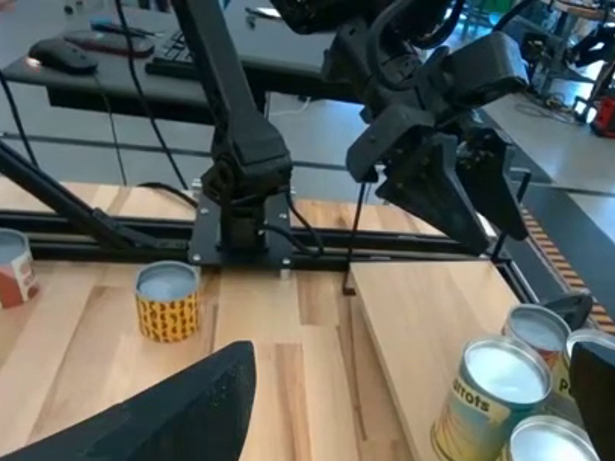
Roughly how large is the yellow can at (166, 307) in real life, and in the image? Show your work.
True size ≈ 8.5 cm
Edge pixels: (166, 262), (166, 342)
Apparent size = 342 - 262 = 80 px
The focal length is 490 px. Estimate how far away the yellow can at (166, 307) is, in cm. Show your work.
Depth = focal length · true size / apparent size = 490 · 8.5 / 80 = 52.1 cm
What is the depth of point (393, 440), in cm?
46.6
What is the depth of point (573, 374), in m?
0.11
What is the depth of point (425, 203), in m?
0.33
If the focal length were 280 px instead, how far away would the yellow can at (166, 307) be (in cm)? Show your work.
Depth = focal length · true size / apparent size = 280 · 8.5 / 80 = 29.8 cm
